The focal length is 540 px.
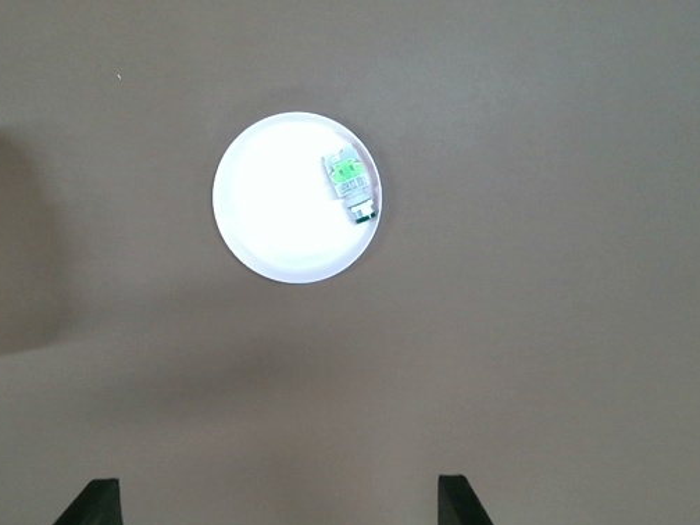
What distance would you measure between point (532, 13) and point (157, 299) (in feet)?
1.687

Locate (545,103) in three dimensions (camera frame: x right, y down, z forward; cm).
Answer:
(20.8, -17.0, 59.8)

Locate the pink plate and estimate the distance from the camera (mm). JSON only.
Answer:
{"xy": [270, 221], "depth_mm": 601}

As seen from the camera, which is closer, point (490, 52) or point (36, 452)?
point (490, 52)

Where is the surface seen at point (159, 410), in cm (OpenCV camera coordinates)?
(-23.3, 18.1, 63.3)

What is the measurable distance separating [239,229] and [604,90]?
421mm

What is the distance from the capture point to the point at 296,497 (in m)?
0.655

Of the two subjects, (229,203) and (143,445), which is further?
(143,445)

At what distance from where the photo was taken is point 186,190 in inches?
23.54

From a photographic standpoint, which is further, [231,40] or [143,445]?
[143,445]

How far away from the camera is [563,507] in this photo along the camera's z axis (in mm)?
668

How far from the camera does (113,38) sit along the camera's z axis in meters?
0.572

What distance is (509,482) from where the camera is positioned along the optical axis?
66.1 centimetres

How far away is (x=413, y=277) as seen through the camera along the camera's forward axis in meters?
0.620

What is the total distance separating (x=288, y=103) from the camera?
1.931 feet

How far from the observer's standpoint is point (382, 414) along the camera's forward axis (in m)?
0.643

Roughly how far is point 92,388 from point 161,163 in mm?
285

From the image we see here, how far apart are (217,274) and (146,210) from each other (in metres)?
0.107
